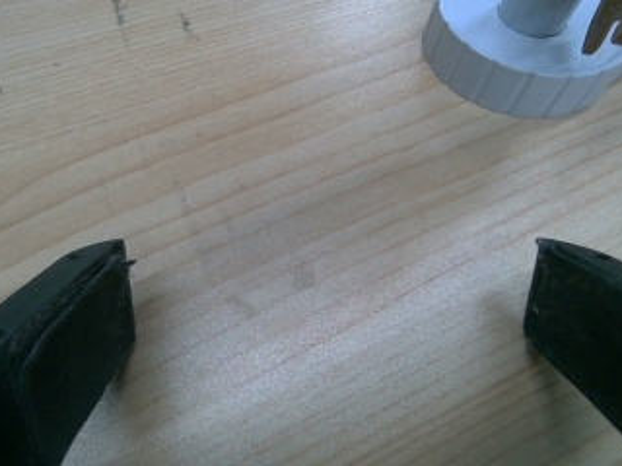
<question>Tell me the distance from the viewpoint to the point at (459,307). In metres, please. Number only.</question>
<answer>0.104</answer>
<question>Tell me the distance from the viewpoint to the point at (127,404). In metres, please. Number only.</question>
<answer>0.089</answer>
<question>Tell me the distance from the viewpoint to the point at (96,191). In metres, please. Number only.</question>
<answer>0.113</answer>
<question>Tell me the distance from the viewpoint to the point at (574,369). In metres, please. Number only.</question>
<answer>0.080</answer>
